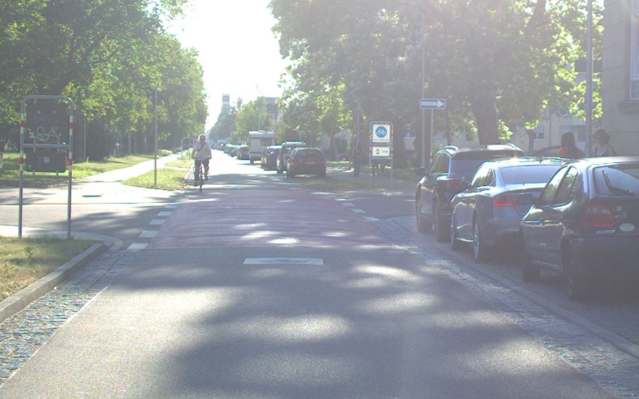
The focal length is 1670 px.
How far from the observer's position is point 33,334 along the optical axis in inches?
516

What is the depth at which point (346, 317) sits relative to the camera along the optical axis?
14396 millimetres

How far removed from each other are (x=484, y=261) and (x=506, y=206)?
1.66 m

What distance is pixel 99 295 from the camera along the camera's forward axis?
1650 cm

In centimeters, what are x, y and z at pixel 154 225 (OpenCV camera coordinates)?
(-295, 46, 2989)

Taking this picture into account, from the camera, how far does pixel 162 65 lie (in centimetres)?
7379

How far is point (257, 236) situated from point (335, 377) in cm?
1652

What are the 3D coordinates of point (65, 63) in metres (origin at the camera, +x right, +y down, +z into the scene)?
(-8.82, -4.70, 58.22)

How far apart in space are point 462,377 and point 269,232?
17.6m

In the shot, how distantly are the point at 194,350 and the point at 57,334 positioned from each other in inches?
68.1

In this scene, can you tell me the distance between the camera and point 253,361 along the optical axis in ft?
37.4

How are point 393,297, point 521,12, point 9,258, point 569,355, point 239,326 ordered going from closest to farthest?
point 569,355, point 239,326, point 393,297, point 9,258, point 521,12

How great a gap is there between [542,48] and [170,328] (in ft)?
151

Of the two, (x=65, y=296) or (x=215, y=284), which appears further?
(x=215, y=284)

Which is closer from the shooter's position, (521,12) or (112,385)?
(112,385)

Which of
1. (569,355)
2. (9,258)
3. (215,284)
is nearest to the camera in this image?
(569,355)

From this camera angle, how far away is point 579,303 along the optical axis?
53.4 ft

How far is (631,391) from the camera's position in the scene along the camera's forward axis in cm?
1064

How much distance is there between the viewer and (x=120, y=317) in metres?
14.3

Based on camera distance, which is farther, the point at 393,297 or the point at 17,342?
the point at 393,297

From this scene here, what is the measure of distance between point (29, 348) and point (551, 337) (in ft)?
13.9

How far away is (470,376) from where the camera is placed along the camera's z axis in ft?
36.2

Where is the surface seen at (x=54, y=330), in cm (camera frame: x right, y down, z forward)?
(-211, 103, 1335)
